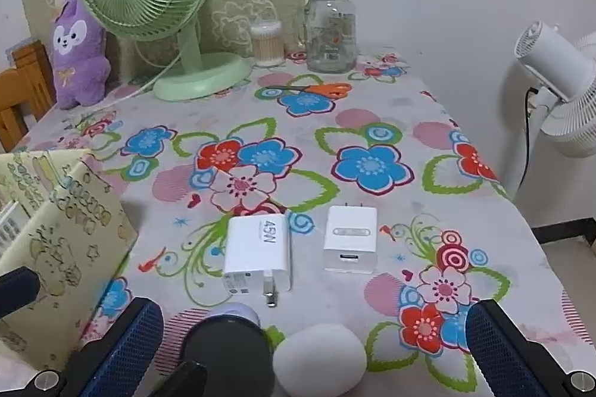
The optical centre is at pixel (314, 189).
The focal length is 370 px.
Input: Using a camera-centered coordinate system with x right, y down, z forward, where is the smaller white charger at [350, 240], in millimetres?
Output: (27, 30, 258)
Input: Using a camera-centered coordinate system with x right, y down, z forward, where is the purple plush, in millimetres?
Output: (-421, -244, 532)
